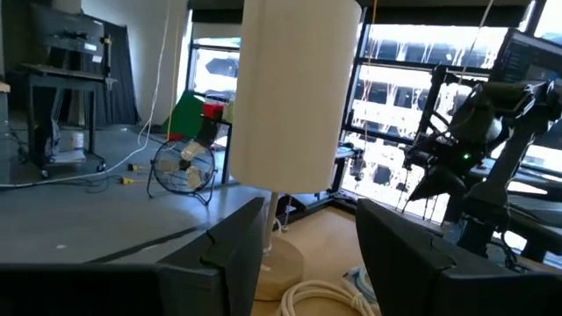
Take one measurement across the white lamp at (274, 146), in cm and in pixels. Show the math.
Actual size ~ 14.3 cm
Edge pixels: (232, 142), (335, 153)
Apparent size = sqrt((335 - 232)**2 + (153 - 142)**2) = 104 px
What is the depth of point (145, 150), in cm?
409.8
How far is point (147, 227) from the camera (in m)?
2.147
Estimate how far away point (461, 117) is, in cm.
47.0
